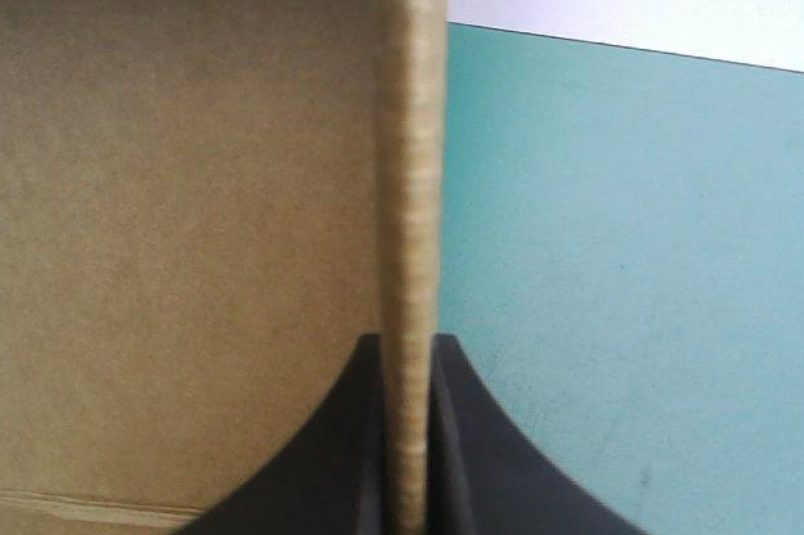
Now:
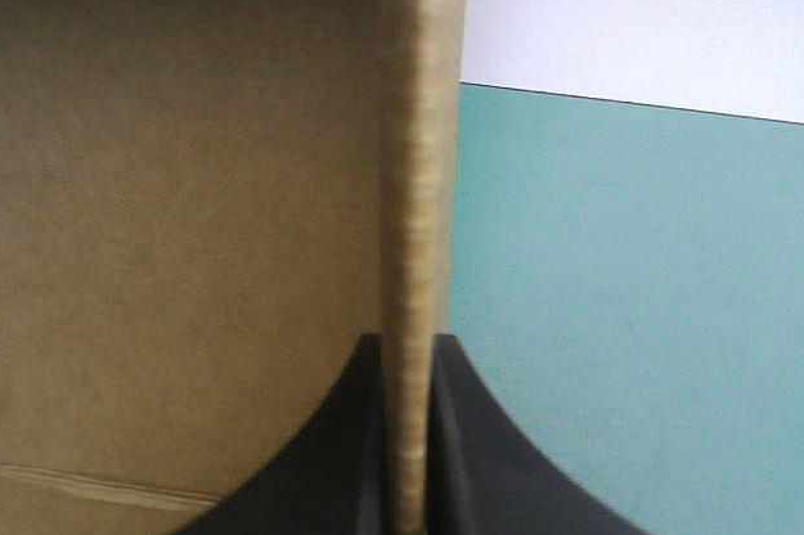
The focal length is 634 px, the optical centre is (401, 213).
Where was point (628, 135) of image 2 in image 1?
[634, 83]
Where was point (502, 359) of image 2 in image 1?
[488, 298]
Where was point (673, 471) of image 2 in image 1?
[646, 409]
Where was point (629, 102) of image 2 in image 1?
[639, 48]
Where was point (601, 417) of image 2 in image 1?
[580, 355]
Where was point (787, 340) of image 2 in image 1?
[776, 289]
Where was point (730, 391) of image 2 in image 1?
[711, 336]
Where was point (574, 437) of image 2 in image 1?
[552, 373]
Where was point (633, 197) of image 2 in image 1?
[633, 145]
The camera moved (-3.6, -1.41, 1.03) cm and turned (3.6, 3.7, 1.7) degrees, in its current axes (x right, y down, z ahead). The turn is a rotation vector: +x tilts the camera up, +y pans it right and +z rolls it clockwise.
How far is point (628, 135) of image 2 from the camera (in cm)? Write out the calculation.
Same point in image 1: (634, 83)
Lens distortion: small
With the camera's turn undone = (634, 83) rotated by (-3.6, -3.7, -1.7) degrees = (583, 120)
Shift in x = 583 - 628 = -45 px
Pixels from centre = 583 - 401 = 182 px
Depth = (focal length · move right - pixels from centre · move ahead) / shift = (634 · (-3.6) - 182 · 1.03) / (-45) = (-2282.4 - 187.46) / (-45) = -2469.86 / (-45) = 54.9 cm
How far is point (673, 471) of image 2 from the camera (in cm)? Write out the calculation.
Same point in image 1: (646, 409)
Lens distortion: small
With the camera's turn undone = (646, 409) rotated by (-3.6, -3.7, -1.7) degrees = (611, 442)
Shift in x = 611 - 673 = -62 px
Pixels from centre = 611 - 401 = 210 px
Depth = (focal length · move right - pixels from centre · move ahead) / shift = (634 · (-3.6) - 210 · 1.03) / (-62) = (-2282.4 - 216.3) / (-62) = -2498.7 / (-62) = 40.3 cm
